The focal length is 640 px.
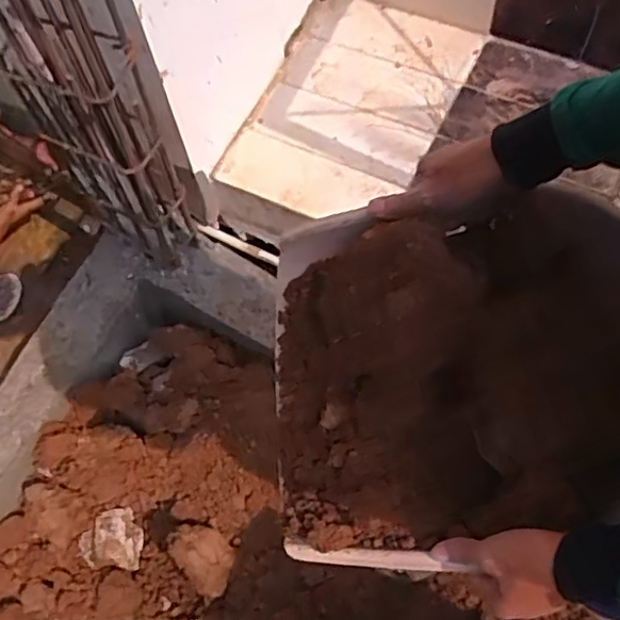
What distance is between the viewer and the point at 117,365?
1.493 meters

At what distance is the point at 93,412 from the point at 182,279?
1.194 feet

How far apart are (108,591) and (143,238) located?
2.540ft

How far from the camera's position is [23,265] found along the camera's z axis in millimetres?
1678

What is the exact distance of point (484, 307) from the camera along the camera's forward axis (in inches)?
23.28

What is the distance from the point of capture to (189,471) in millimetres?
1356

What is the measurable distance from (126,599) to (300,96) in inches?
46.64

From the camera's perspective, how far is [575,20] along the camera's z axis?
4.759 ft

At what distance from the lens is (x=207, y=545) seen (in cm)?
124.9

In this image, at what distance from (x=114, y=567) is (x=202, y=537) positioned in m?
0.212

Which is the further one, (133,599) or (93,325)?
(93,325)

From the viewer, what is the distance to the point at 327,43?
1613 mm

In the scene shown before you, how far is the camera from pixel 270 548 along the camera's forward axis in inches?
51.21

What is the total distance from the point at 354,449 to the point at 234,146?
102.7cm

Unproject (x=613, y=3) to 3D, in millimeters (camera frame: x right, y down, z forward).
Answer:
(607, -607, 1393)

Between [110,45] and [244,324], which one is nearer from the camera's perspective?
[110,45]

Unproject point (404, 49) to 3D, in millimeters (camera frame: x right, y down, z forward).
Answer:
(217, -601, 1594)

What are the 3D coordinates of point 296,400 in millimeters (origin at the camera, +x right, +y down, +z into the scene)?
(-15, 98, 676)

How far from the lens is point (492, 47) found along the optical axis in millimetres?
1575

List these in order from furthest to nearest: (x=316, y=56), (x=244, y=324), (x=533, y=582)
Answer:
(x=316, y=56)
(x=244, y=324)
(x=533, y=582)

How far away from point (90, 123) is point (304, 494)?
83.5 cm

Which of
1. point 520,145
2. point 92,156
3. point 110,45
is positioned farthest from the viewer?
point 92,156

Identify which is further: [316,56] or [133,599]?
[316,56]
